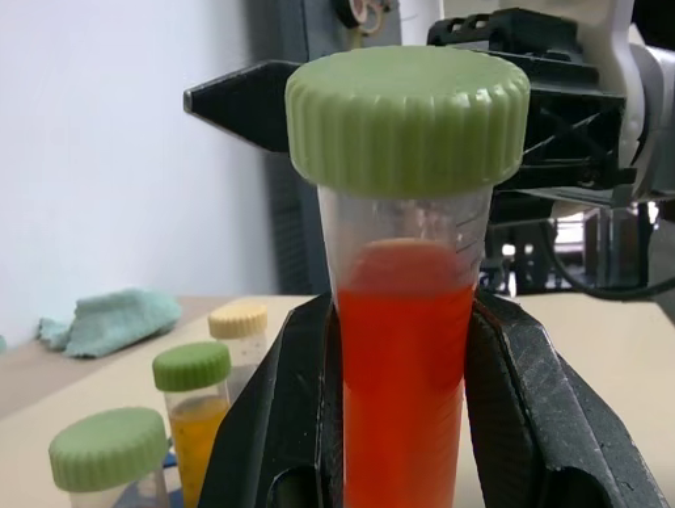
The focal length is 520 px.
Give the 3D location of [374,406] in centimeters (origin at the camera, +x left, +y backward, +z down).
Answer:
(-0.7, -9.0, 2.7)

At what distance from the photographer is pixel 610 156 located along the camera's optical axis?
144 millimetres

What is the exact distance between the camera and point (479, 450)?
0.081 m

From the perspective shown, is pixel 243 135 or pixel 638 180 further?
pixel 638 180

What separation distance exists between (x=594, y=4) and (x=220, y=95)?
112 millimetres

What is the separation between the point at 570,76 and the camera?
138 millimetres

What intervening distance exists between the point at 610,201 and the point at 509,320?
4.38 inches

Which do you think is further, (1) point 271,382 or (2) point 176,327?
(2) point 176,327

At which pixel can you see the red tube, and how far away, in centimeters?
[403, 407], 8.8 centimeters

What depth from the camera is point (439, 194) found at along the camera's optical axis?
6.7cm

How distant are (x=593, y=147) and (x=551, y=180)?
0.016 m

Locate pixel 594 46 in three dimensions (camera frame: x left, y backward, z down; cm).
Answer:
(-7.8, -15.4, -6.3)

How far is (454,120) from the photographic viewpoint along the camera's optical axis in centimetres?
6.3

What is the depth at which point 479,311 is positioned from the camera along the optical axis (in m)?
0.085

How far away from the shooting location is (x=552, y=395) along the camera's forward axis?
0.063 m

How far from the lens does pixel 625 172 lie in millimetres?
155

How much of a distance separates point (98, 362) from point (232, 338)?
38.2cm
